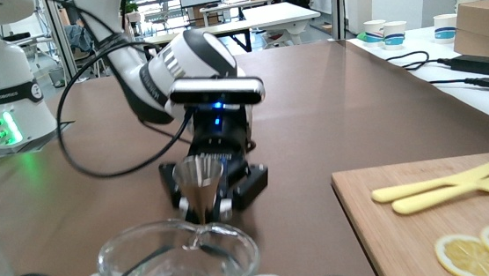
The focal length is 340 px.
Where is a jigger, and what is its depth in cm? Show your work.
Pixel: (197, 175)
Endpoints: (176, 183), (216, 193)
Apparent size = sqrt((216 - 176)**2 + (193 - 183)**2) = 41 px
True size ~ 3.2 cm
Distance = focal length * true size / apparent size = 340 * 3.2 / 41 = 26.5 cm
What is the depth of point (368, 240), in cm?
36.0
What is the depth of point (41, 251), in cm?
46.1
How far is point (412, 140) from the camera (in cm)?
56.7
